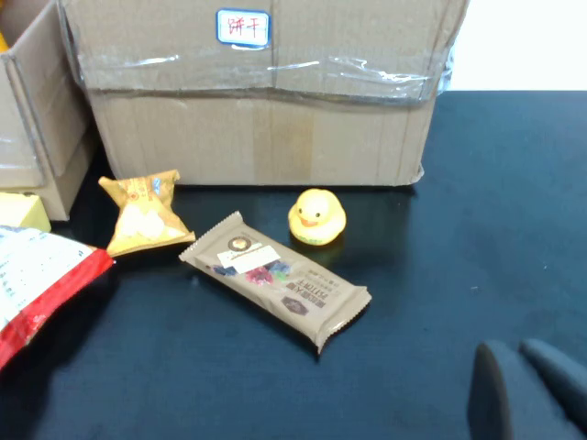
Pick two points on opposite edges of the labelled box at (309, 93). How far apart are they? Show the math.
Actual size ≈ 27.6 cm
Edge pixels: (85, 93), (437, 93)
Size in the image = 437 - 85 = 352 px
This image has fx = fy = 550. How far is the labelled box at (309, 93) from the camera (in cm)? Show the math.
Distance from the camera = focal length × actual size / size in the image = 550 × 27.6 / 352 = 43.1 cm
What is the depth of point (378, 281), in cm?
43.0
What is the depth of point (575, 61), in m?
0.637
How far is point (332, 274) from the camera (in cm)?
41.2
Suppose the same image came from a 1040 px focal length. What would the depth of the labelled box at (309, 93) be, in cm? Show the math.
Distance from the camera = focal length × actual size / size in the image = 1040 × 27.6 / 352 = 81.5 cm
